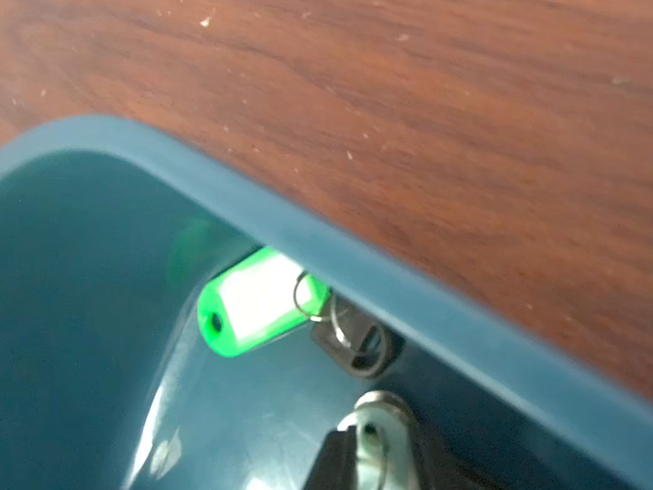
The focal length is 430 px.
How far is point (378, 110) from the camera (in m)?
0.12
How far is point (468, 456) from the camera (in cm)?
10.0
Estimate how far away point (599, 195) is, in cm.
9.9
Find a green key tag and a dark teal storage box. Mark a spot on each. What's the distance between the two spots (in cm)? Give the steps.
Green key tag: pixel (248, 310), depth ≈ 11.5 cm
Dark teal storage box: pixel (54, 400), depth ≈ 10.7 cm
Offset in the image plane ≈ 5.1 cm
Depth offset = 11.5 − 10.7 = 0.8 cm
Total distance = √(offset in the image plane² + depth offset²) = √(5.1² + 0.8²) = 5.2 cm
